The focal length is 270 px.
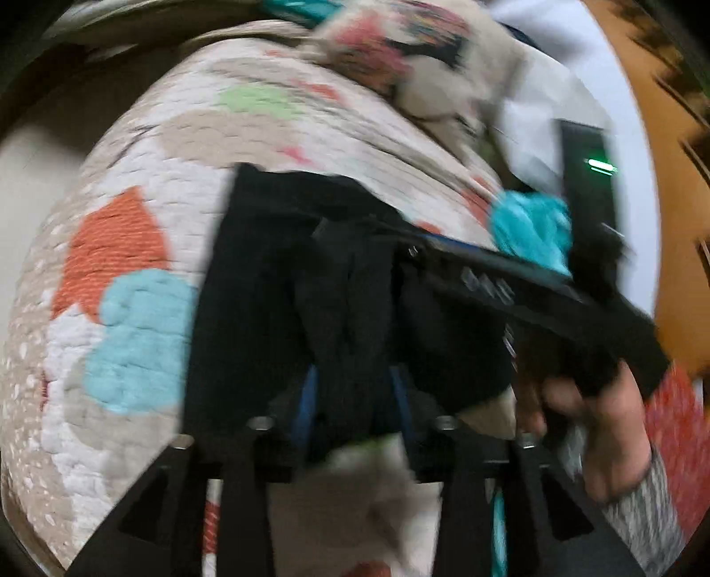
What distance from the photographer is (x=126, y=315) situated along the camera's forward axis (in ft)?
0.372

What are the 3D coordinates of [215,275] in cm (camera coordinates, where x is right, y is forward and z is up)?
(-8.4, 15.0, 1.4)

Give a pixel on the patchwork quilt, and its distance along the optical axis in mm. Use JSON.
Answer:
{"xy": [133, 222], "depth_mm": 129}

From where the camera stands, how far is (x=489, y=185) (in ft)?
1.648

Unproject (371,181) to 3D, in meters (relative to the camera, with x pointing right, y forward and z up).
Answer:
(0.019, 0.285, 0.132)

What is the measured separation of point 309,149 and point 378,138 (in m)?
0.118

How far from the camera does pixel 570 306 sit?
0.064m

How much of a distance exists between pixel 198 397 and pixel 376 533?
152 mm

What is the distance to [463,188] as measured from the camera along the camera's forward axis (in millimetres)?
397

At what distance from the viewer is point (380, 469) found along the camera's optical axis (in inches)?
6.43

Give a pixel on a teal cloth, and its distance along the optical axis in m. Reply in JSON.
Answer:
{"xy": [528, 227], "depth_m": 0.375}

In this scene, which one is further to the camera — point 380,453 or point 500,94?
point 500,94

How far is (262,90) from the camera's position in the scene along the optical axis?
0.770ft

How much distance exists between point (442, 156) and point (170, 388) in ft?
1.621

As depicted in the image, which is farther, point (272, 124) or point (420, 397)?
point (272, 124)

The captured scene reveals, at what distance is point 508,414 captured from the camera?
0.844 ft

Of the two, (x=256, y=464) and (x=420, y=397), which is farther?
(x=420, y=397)

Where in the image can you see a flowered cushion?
(391, 49)

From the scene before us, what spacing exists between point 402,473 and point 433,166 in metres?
0.383

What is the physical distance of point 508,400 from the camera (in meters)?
0.260
